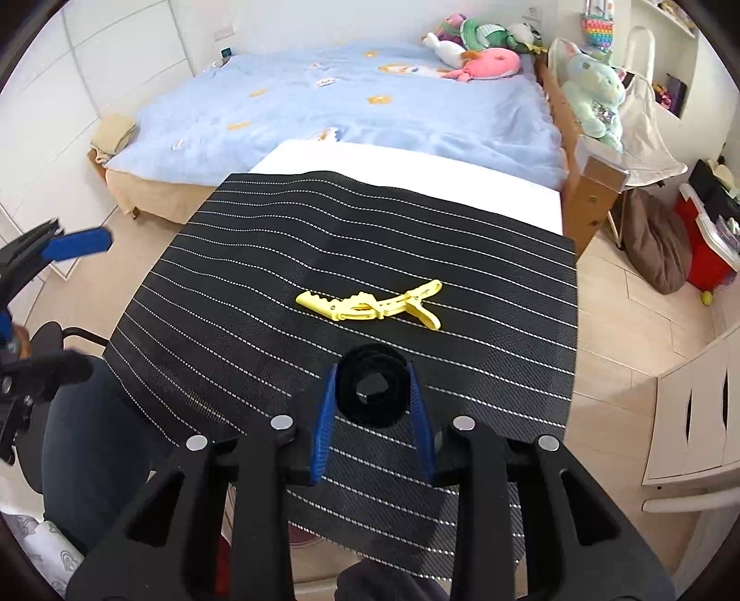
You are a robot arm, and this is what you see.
The photo places the light blue quilt near (x=352, y=107) at a depth of 58cm.
Between the white table near (x=416, y=178) and the surface at (x=591, y=438), the one lying at greater depth is the surface at (x=591, y=438).
Measured from the camera, the farther of the toothed beak near (x=373, y=305) and the surface at (x=456, y=178) is the surface at (x=456, y=178).
In camera coordinates, the surface at (x=397, y=539) has a depth of 13cm.
The surface at (x=210, y=119) lies at roughly 71cm from the camera.
From the lens, the surface at (x=530, y=126) is about 39cm away.
